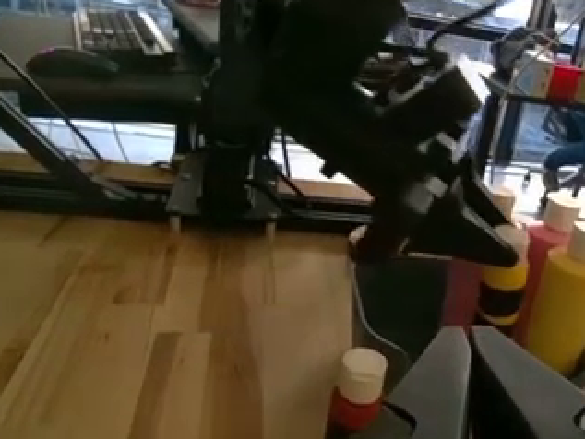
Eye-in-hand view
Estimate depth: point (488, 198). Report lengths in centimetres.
42.4 centimetres
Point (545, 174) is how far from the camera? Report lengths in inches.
124.8 inches
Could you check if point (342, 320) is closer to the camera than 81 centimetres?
yep
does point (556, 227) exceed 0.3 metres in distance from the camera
yep
